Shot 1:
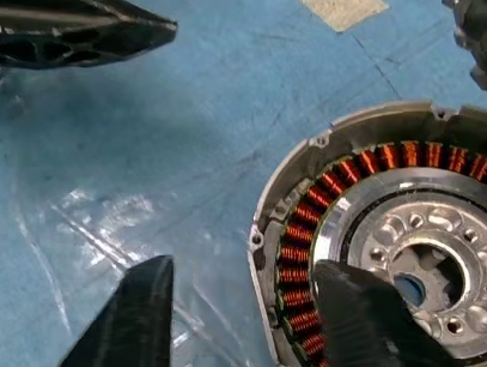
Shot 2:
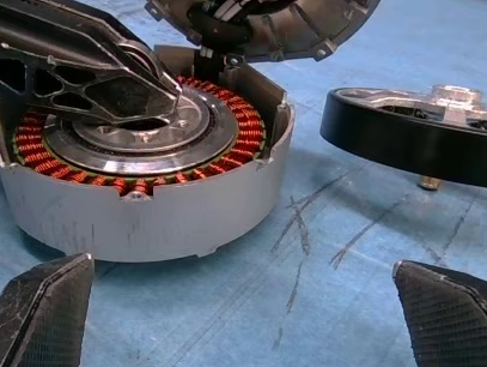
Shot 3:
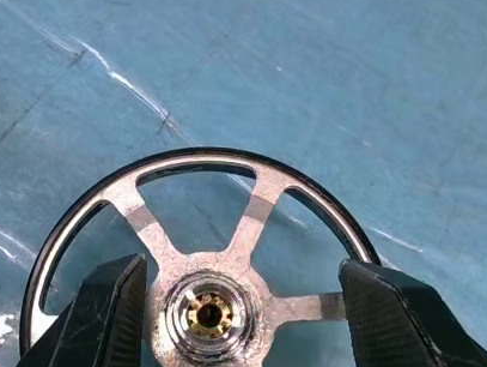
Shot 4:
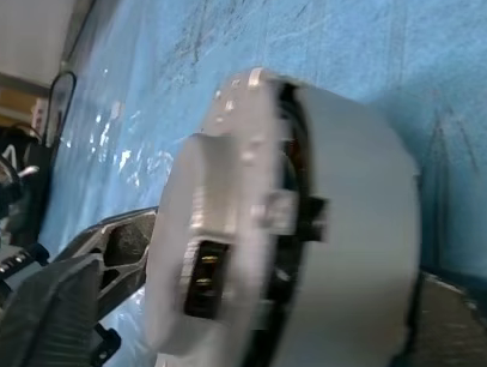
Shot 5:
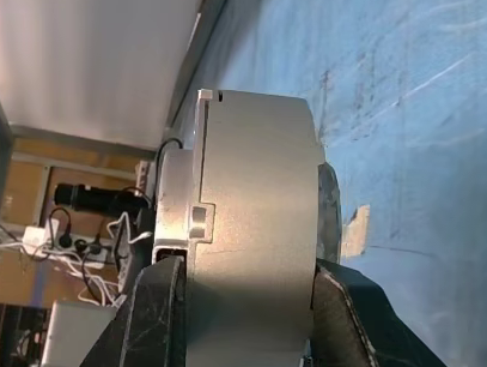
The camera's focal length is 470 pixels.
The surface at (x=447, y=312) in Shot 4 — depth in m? 0.080 meters from the camera.
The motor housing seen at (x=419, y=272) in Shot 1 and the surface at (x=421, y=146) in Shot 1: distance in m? Roughly 0.038 meters in a straight line.
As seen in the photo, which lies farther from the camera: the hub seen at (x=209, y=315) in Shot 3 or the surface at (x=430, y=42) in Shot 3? The surface at (x=430, y=42) in Shot 3 is more distant.
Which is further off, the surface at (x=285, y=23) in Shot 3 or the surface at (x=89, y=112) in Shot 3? The surface at (x=285, y=23) in Shot 3 lies farther out.
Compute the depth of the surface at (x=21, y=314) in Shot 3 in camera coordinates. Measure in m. Estimated at 0.113 meters.
